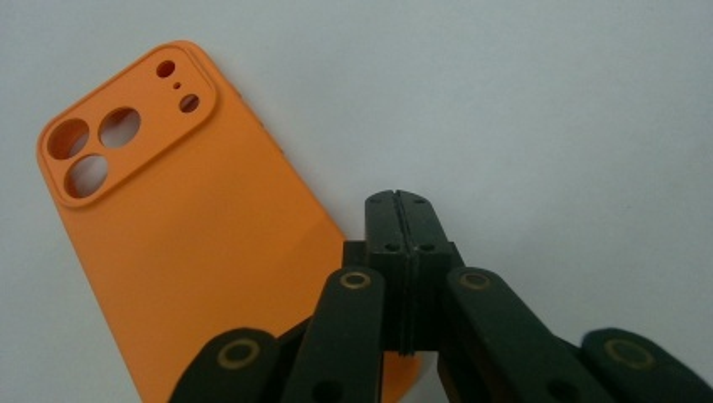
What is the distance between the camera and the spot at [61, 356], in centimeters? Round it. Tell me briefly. Looks like 12 cm.
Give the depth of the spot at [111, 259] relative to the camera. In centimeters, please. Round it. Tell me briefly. It's 10 cm away.
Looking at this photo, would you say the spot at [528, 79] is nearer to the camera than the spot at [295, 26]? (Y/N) Y
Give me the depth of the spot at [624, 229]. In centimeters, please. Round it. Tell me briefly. It's 11 cm away.
